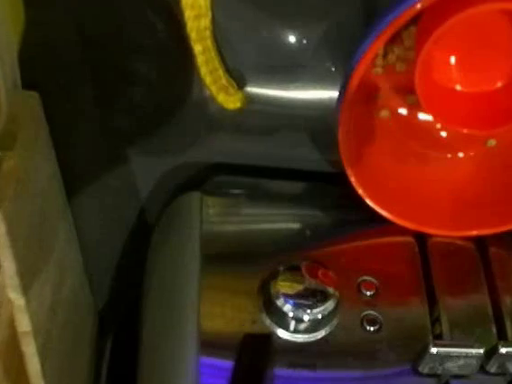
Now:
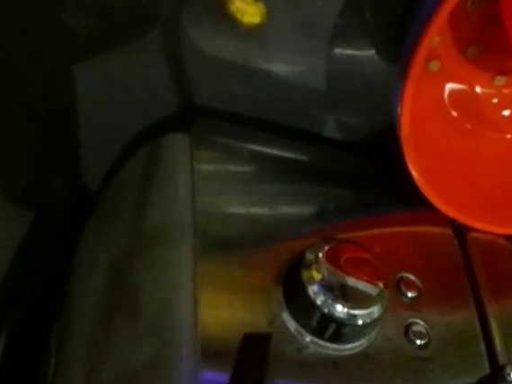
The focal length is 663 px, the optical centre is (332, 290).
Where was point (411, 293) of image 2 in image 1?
[369, 292]
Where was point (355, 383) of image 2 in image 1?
[314, 362]
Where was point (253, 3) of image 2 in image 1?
[235, 93]
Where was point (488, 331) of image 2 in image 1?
[436, 316]
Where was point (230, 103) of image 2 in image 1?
[240, 157]
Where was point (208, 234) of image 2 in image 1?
[211, 262]
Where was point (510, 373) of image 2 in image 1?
[431, 348]
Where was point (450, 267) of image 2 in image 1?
[408, 269]
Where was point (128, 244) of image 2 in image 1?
[163, 274]
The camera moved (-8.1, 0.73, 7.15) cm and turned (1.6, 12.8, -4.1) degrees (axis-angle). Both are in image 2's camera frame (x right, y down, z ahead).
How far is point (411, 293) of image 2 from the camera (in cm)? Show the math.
In image 1: (369, 292)
Lens distortion: small
With the camera's turn undone = (369, 292) rotated by (-1.6, -12.8, 4.1) degrees = (219, 308)
Disparity in x = 219 - 411 = -192 px
Pixels from centre = 219 - 332 = -113 px
Depth = (focal length * move right - pixels from centre * move ahead) / disparity = (663 * (-8.1) - (-113) * 7.15) / (-192) = (-5370.3 - (-807.95)) / (-192) = -4562.35 / (-192) = 23.8 cm
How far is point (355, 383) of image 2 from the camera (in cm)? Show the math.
In image 1: (314, 362)
Lens distortion: small
With the camera's turn undone = (314, 362) rotated by (-1.6, -12.8, 4.1) degrees = (156, 377)
Disparity in x = 156 - 355 = -199 px
Pixels from centre = 156 - 332 = -176 px
Depth = (focal length * move right - pixels from centre * move ahead) / disparity = (663 * (-8.1) - (-176) * 7.15) / (-199) = (-5370.3 - (-1258.4)) / (-199) = -4111.9 / (-199) = 20.7 cm
